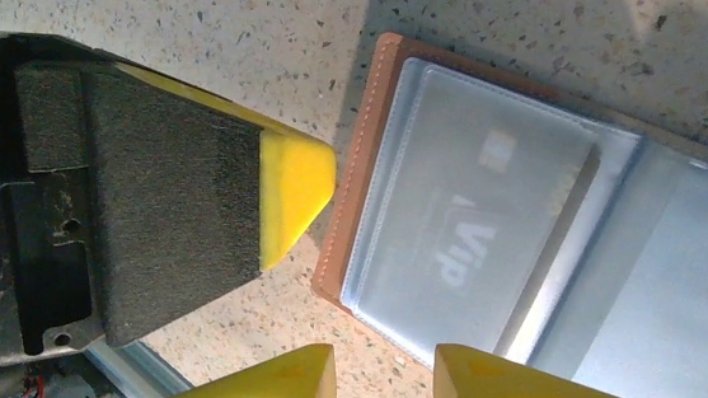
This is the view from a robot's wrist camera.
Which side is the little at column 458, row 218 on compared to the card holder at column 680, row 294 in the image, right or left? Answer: Left.
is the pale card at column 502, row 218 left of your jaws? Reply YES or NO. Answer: NO.
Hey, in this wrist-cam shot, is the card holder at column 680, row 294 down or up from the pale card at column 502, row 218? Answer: Down.
